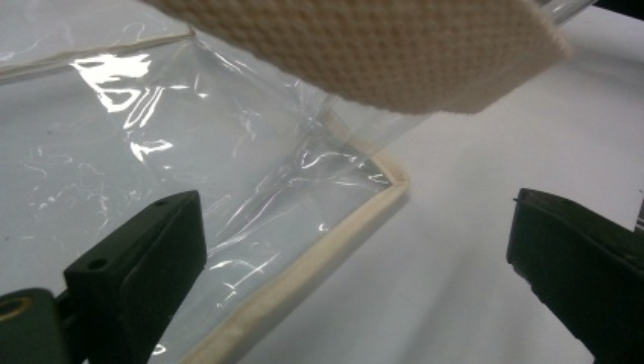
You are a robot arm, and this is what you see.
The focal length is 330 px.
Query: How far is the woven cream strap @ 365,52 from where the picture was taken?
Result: About 5 cm.
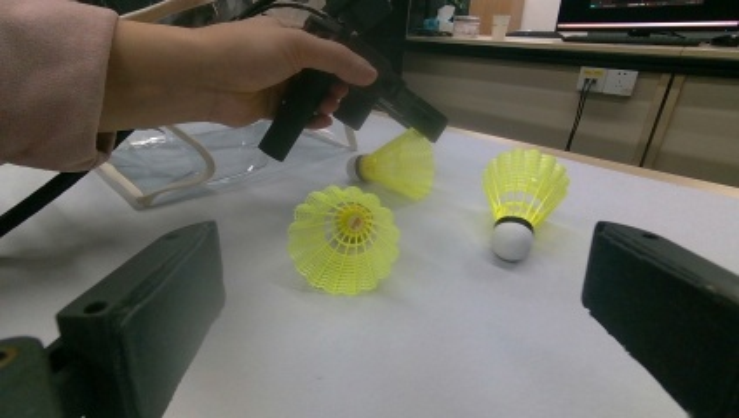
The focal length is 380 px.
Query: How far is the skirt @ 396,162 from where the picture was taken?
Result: About 35 cm.
